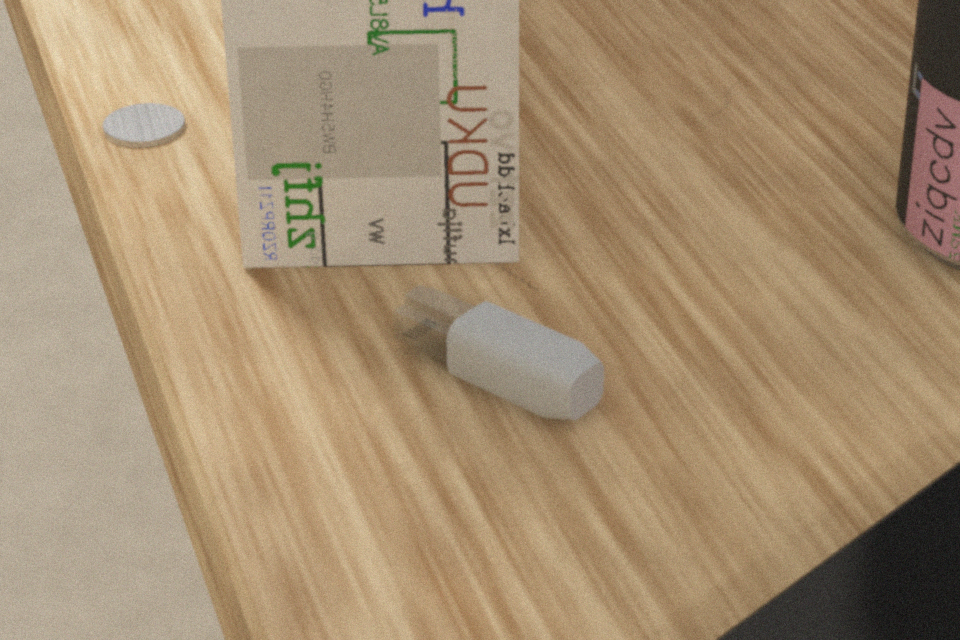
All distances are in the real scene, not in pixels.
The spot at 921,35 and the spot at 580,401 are 109 mm apart.
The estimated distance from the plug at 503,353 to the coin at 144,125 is 144 mm.
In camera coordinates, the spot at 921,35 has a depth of 440 mm.
